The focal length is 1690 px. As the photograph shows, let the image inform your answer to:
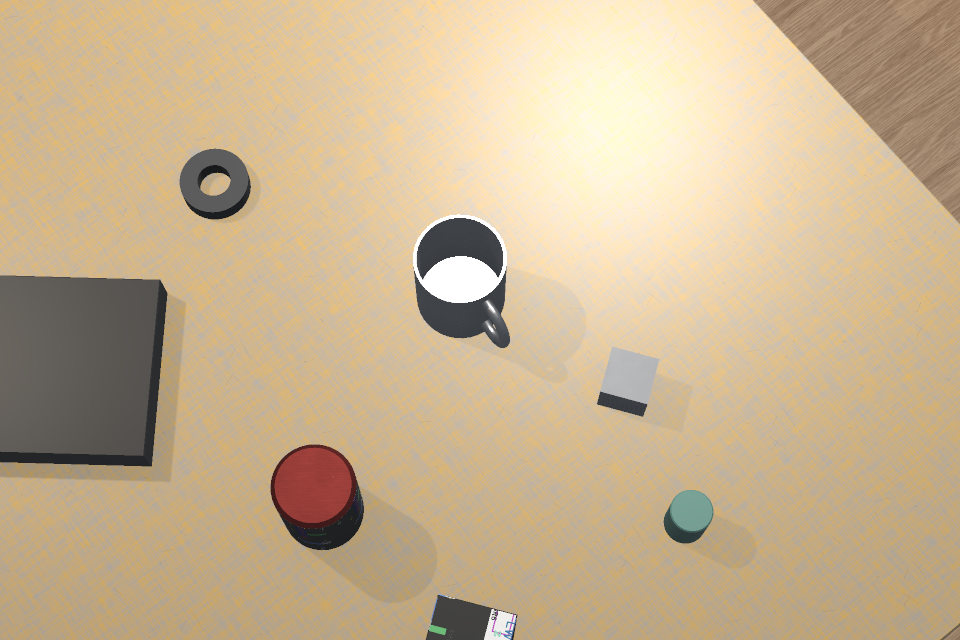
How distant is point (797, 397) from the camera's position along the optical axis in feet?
5.21

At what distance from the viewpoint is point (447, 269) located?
5.322 ft

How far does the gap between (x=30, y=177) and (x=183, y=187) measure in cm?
15.6

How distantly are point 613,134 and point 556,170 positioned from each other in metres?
0.07

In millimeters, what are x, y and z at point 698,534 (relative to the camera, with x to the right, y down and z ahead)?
(195, 192, 1509)

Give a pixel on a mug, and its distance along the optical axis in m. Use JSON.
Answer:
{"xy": [462, 273], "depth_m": 1.621}

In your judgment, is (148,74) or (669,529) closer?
(669,529)

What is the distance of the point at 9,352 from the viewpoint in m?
1.56

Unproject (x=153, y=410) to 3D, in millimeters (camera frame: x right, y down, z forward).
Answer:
(-302, 84, 1565)

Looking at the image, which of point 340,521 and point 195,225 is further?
point 195,225

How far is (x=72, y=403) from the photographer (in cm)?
154.3

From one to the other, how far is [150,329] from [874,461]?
2.239 ft

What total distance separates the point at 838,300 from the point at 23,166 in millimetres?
803

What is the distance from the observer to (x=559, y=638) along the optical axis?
1518 mm

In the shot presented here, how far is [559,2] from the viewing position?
1.72 m

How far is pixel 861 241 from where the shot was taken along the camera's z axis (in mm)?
1637

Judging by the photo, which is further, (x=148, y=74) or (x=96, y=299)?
(x=148, y=74)

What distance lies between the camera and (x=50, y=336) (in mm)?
1562
